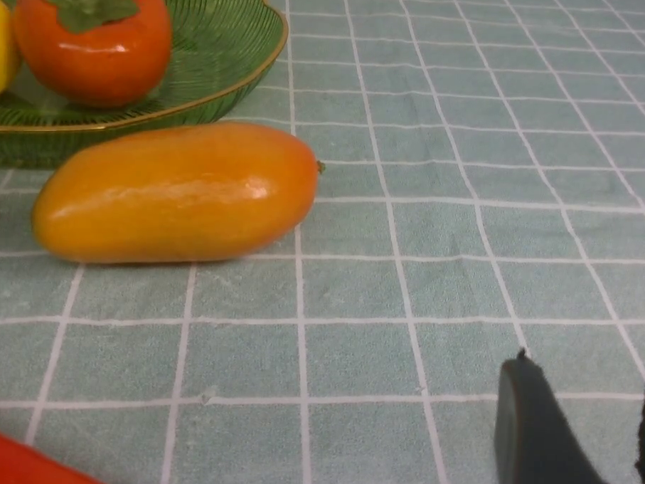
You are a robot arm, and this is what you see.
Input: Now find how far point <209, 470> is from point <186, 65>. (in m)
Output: It comes to 0.292 metres.
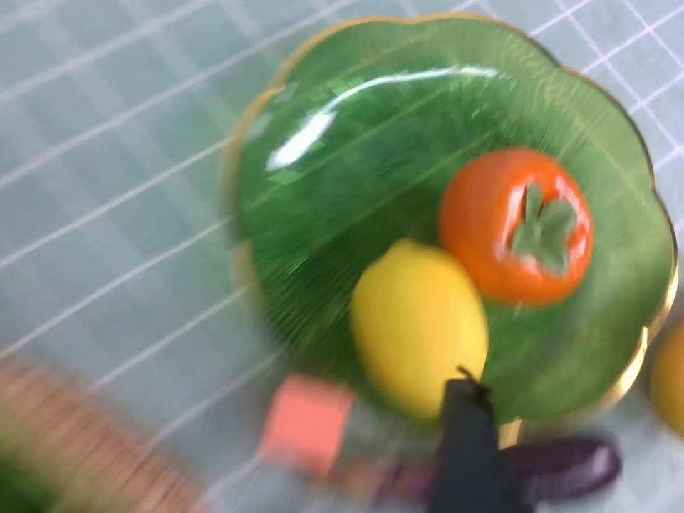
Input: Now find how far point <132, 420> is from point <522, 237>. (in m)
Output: It comes to 0.213 metres.
